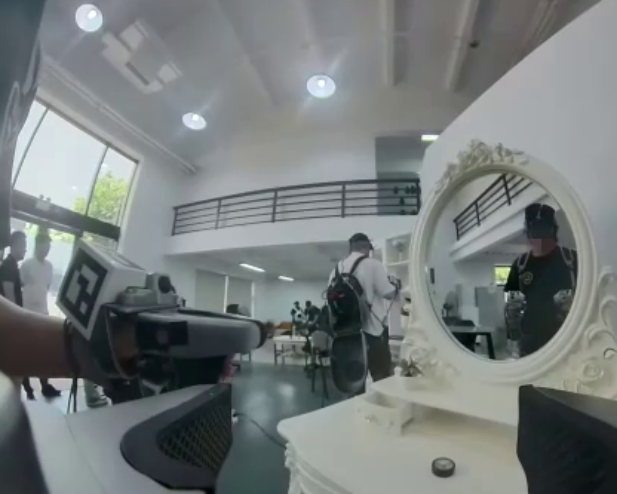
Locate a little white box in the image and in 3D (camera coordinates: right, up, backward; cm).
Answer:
[390, 413], at (19.4, -43.5, -46.1)

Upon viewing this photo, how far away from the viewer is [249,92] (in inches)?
160.97

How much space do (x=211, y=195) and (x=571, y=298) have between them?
5.495m

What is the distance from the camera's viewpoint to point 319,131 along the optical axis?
4.581 metres

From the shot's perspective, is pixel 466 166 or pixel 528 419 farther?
pixel 466 166

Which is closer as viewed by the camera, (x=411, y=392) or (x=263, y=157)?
(x=411, y=392)

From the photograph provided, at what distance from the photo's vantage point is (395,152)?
165.95 inches

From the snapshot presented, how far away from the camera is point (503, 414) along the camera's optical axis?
322 mm

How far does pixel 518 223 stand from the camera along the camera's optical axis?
46.5cm

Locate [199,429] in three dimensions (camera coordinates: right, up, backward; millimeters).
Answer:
(-52, -74, -78)

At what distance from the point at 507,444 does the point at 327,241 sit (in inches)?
147.64

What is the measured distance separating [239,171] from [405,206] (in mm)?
3480

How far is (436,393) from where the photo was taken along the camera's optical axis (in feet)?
1.635

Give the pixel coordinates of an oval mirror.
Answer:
[509, 270]

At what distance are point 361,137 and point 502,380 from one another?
4.842 m

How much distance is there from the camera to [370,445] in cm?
40.6

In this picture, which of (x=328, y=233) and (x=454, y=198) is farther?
(x=328, y=233)

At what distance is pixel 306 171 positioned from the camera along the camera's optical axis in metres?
4.451

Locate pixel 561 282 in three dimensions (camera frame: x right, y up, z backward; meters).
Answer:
(0.616, -0.068, -0.326)
